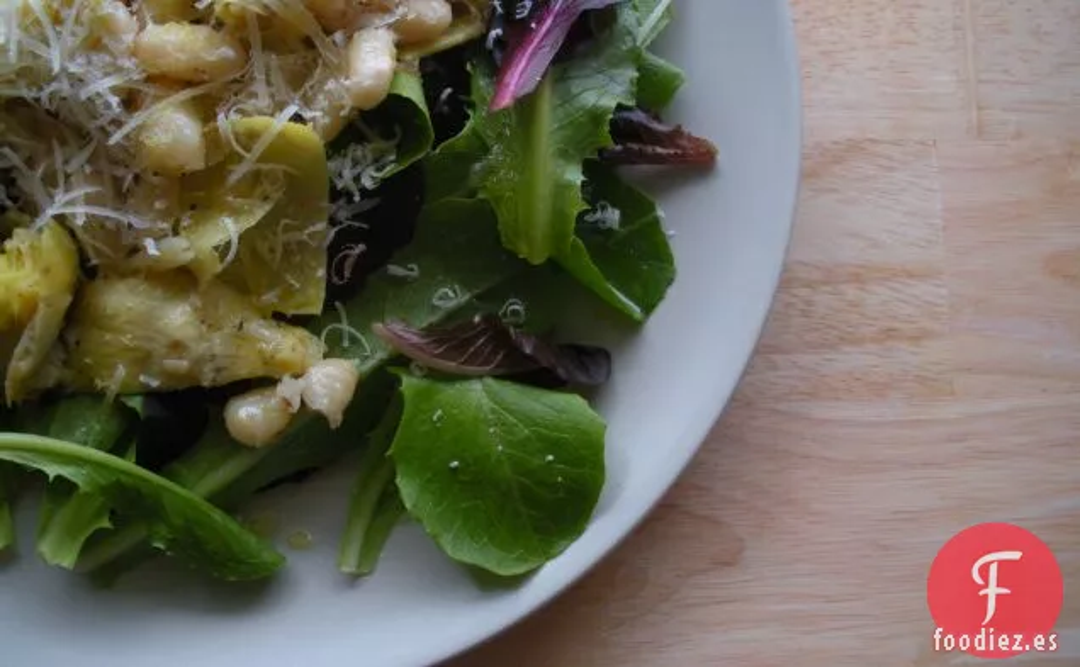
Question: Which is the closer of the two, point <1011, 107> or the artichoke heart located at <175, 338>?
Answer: The artichoke heart located at <175, 338>

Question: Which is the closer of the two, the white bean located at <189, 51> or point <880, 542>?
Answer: The white bean located at <189, 51>

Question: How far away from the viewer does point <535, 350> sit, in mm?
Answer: ~321 millimeters

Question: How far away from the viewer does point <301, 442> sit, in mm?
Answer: ~321 millimeters

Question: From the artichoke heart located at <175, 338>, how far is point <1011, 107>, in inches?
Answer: ~7.0 inches

